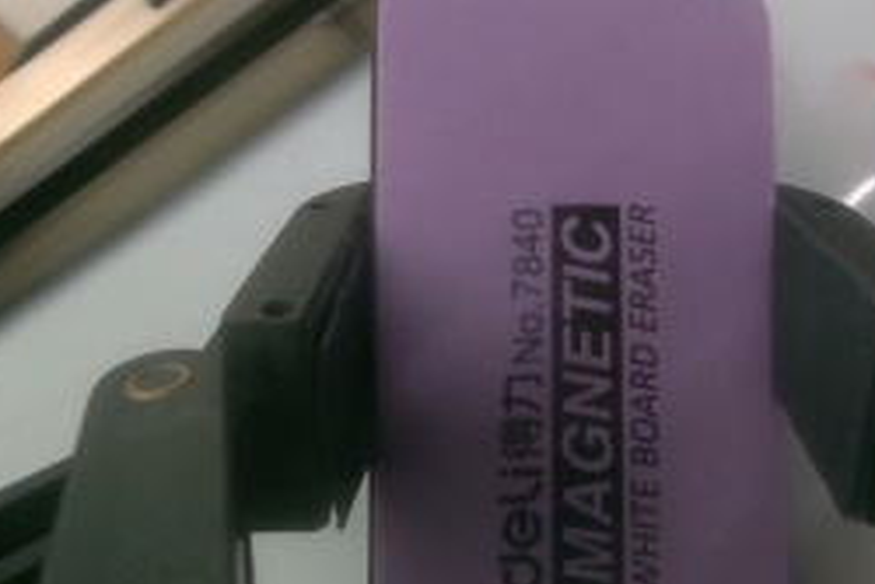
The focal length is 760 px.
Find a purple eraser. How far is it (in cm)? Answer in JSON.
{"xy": [579, 463], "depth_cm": 9.0}
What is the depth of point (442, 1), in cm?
9.2
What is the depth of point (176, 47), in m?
1.163
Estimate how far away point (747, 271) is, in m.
0.092
